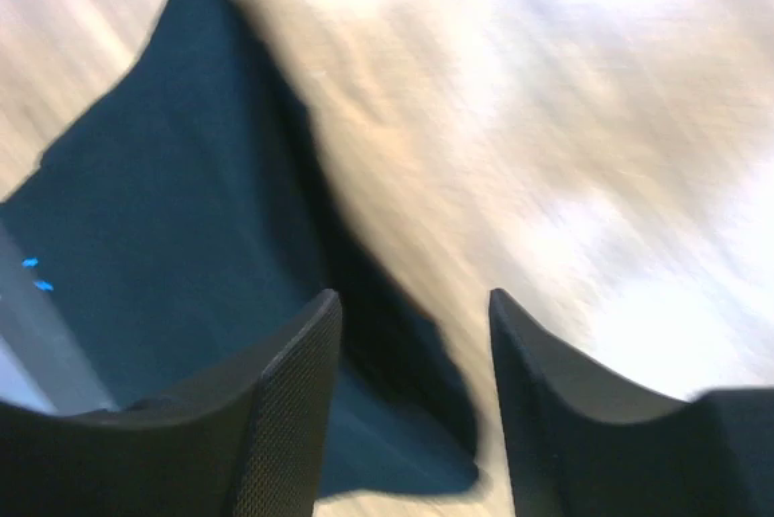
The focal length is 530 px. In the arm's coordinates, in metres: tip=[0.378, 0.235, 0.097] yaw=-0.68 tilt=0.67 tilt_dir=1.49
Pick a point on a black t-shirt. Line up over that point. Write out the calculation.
Black t-shirt: pixel (148, 242)
Spot straight below the gripper: (496, 223)
Gap right in the image ≈ -0.190 m
Gap up in the image ≈ -0.029 m
Image right, in the arm's axes = (cos(yaw), sin(yaw)) = (cos(-0.68), sin(-0.68)) = (0.778, -0.629)
Image up, in the arm's axes = (-sin(yaw), cos(yaw)) = (0.629, 0.778)
Move = gap right × image right + gap up × image up = -0.190 × (0.778, -0.629) + (-0.029) × (0.629, 0.778) = (-0.166, 0.097) m
Target = tip + move = (0.378, 0.235) + (-0.166, 0.097) = (0.212, 0.332) m
Distance to move = √((-0.166)² + 0.097²) = 0.192 m
Already lined up (within 0.02 m)? 0.192 ≥ 0.02, so no
